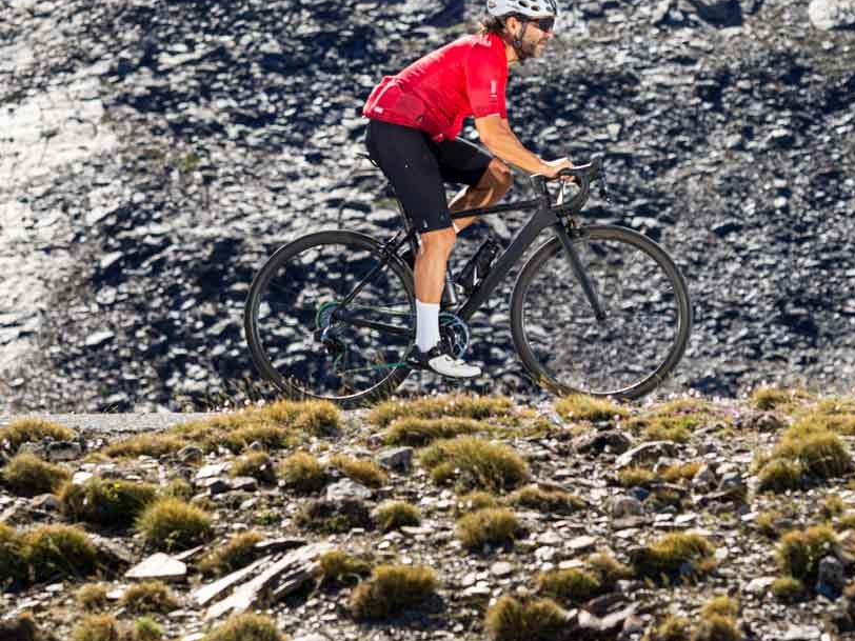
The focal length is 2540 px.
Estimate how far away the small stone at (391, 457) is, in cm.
2056.2
